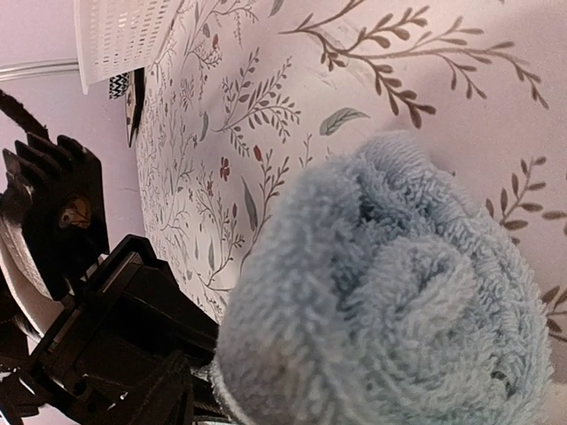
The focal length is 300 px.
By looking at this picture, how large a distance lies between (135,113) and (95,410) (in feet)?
1.80

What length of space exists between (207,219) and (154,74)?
295mm

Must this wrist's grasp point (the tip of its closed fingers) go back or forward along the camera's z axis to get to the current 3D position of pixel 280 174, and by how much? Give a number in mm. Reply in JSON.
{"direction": "forward", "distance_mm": 47}

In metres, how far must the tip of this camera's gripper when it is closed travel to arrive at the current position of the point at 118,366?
0.07

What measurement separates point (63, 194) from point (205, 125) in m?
0.16

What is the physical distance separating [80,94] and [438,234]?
882 mm

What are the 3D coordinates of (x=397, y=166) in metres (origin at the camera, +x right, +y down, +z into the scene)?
(0.030, -0.012, 0.076)

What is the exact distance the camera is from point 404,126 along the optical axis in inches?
3.20

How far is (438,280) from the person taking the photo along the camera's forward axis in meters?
0.07

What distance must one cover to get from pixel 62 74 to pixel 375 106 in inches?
34.92

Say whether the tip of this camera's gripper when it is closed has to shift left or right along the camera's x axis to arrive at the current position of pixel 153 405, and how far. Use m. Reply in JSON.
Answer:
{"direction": "left", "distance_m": 0.034}

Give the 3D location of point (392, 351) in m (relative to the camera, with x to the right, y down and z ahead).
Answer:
(0.025, 0.032, 0.061)

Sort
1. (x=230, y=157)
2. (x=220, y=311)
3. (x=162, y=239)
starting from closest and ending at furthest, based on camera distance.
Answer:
(x=230, y=157) → (x=220, y=311) → (x=162, y=239)

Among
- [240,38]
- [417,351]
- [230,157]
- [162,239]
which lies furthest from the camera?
[162,239]

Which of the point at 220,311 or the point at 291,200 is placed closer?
the point at 291,200

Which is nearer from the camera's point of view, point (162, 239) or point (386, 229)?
point (386, 229)

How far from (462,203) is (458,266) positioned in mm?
16

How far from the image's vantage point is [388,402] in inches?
2.28

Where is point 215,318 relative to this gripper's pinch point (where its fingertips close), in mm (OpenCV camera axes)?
(-66, 49, 174)

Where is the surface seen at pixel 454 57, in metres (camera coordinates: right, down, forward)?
(0.044, -0.040, 0.063)

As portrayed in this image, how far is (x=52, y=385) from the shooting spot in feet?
0.28

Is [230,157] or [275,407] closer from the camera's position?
[275,407]

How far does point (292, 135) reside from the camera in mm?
128

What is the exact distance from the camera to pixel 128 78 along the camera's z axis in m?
0.54

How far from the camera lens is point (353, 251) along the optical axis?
0.07m

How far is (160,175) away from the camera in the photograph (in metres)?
0.40

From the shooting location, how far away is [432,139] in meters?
0.07
